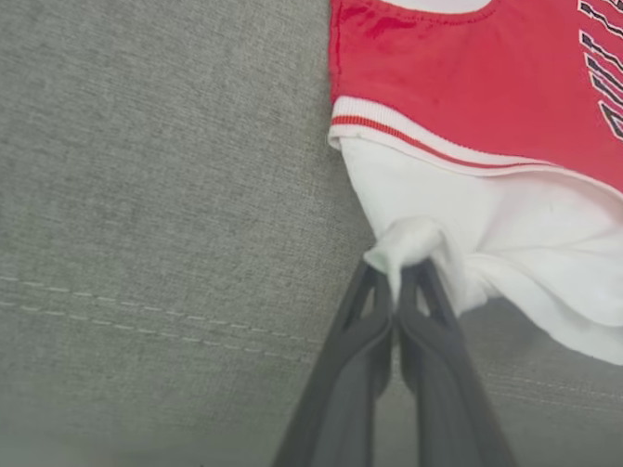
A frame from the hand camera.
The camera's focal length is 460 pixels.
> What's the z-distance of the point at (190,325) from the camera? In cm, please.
About 16.9 cm.
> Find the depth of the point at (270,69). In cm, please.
The depth is 18.2 cm.
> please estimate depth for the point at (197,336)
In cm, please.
About 17.0 cm from the camera.
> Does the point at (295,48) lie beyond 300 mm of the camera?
No.
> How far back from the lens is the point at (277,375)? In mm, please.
178 mm, roughly.
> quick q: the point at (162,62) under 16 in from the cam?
Yes.
